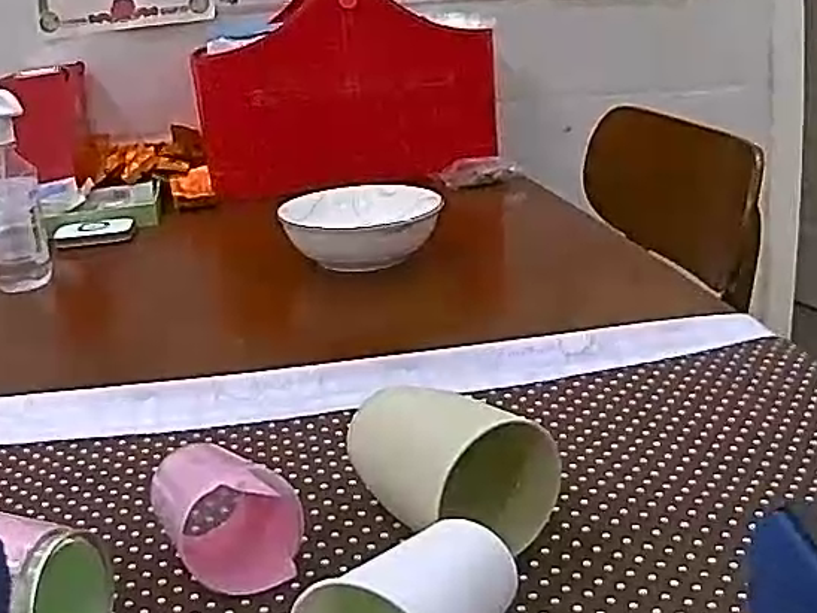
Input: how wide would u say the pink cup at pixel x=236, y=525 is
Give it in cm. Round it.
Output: 7 centimeters
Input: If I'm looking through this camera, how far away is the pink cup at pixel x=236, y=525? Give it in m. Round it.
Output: 0.45 meters
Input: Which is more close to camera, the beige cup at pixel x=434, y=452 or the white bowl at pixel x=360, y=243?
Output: the beige cup
